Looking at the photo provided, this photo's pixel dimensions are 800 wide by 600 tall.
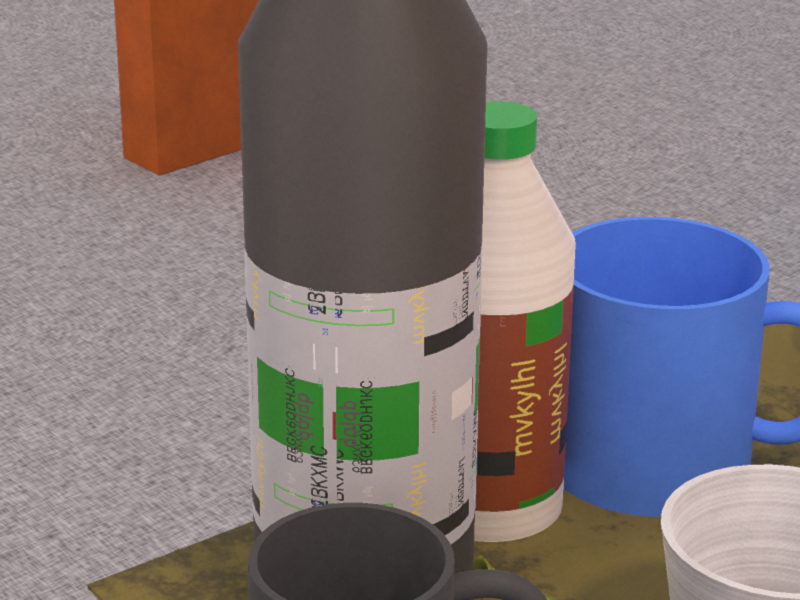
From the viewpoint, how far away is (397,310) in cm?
70.7

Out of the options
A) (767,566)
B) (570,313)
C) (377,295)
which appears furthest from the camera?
(570,313)

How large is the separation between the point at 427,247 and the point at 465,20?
0.080 meters

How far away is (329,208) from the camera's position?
689 mm

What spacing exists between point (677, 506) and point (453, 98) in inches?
6.75

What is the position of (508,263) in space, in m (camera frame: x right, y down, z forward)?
(0.043, -0.014, 0.786)

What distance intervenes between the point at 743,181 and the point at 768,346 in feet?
7.868

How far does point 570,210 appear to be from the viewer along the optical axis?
3.245 metres

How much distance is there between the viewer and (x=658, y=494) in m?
0.855

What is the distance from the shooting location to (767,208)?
325.7 centimetres

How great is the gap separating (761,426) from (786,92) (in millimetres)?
2947

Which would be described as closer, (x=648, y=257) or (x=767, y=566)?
(x=767, y=566)

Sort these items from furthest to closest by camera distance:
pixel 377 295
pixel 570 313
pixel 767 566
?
pixel 570 313, pixel 767 566, pixel 377 295

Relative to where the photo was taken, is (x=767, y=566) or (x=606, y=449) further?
(x=606, y=449)

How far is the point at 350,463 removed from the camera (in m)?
0.734

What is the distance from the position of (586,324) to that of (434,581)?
0.165 meters

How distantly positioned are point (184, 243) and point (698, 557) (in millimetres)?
2427

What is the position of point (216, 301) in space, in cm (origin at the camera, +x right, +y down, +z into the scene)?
(-27.0, 0.2, 294.4)

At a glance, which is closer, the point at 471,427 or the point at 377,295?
the point at 377,295

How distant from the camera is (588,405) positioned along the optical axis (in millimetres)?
850

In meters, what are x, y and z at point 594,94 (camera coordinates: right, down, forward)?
(0.361, -0.382, 3.718)

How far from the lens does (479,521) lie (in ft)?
2.749

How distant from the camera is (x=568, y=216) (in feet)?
10.578
